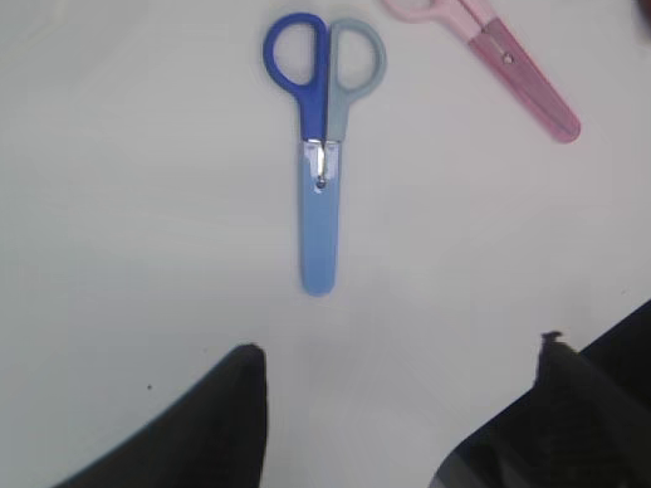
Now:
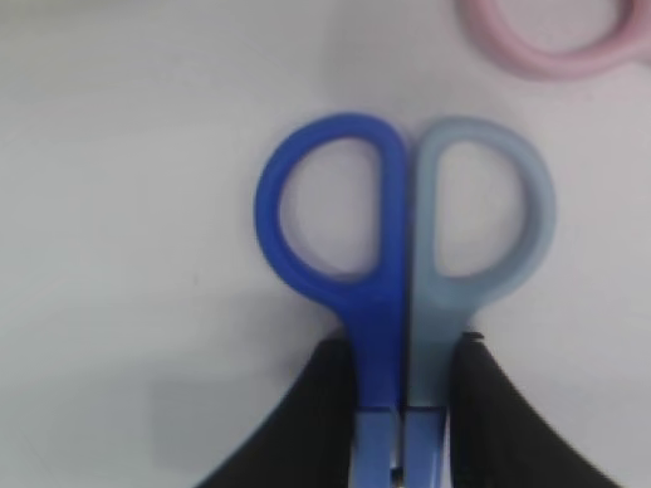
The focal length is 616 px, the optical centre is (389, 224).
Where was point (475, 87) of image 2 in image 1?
[376, 18]
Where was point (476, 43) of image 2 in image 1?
[378, 2]
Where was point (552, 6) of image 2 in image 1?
out of view
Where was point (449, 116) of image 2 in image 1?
[365, 27]
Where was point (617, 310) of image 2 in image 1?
[424, 121]
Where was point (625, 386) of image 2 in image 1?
[426, 157]
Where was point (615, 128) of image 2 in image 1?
[427, 44]
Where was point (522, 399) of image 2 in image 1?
on the gripper
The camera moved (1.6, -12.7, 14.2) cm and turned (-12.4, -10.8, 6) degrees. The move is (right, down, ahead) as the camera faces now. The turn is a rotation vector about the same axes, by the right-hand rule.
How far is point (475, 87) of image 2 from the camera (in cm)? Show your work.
Match in image 1: (376, 18)
Lens distortion: small
With the camera's turn undone = (376, 18) rotated by (12.4, 10.8, -6) degrees = (466, -152)
Parallax in y = -152 - 87 = -239 px
Pixels from centre = -152 - 224 = -376 px
Depth = (focal length * move down - pixels from centre * move ahead) / parallax = (616 * (-12.7) - (-376) * 14.2) / (-239) = (-7823.2 - (-5339.2)) / (-239) = -2484 / (-239) = 10.4 cm
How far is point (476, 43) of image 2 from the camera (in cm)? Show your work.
Match in image 1: (378, 2)
Lens distortion: small
With the camera's turn undone = (378, 2) rotated by (12.4, 10.8, -6) degrees = (467, -172)
Parallax in y = -172 - 43 = -215 px
Pixels from centre = -172 - 224 = -396 px
Depth = (focal length * move down - pixels from centre * move ahead) / parallax = (616 * (-12.7) - (-396) * 14.2) / (-215) = (-7823.2 - (-5623.2)) / (-215) = -2200 / (-215) = 10.2 cm
